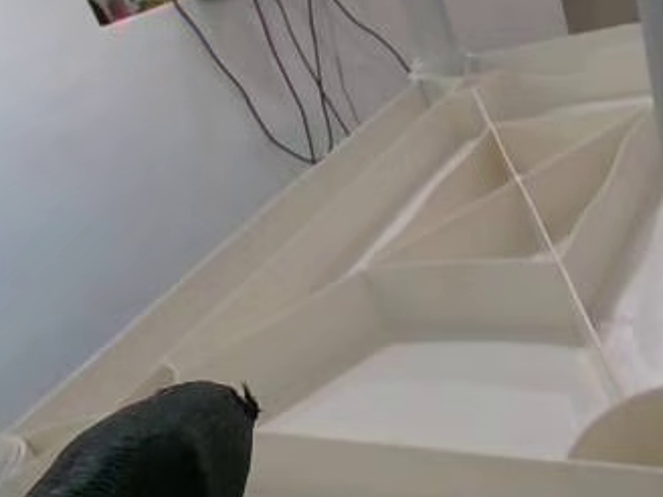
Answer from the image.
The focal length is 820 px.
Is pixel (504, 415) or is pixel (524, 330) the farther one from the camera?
pixel (524, 330)
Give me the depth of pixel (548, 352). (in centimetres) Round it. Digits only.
29
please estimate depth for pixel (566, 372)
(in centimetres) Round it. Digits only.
28
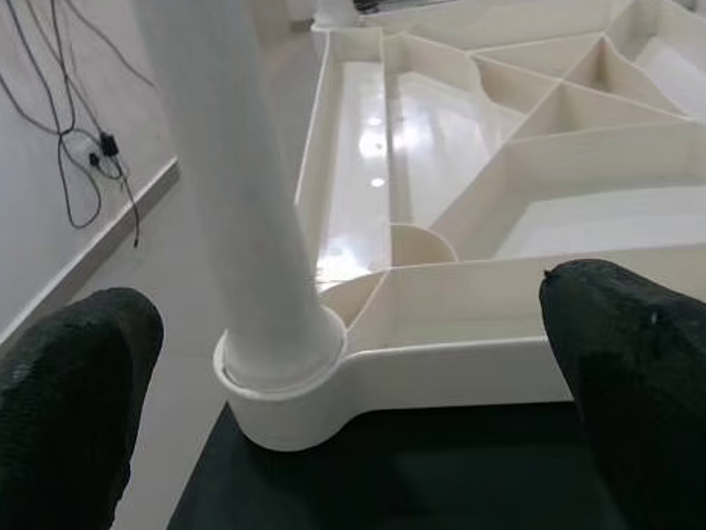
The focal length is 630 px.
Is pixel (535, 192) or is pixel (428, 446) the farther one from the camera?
pixel (535, 192)
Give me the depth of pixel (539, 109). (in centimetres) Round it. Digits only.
38
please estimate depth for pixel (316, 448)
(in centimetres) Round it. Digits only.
24
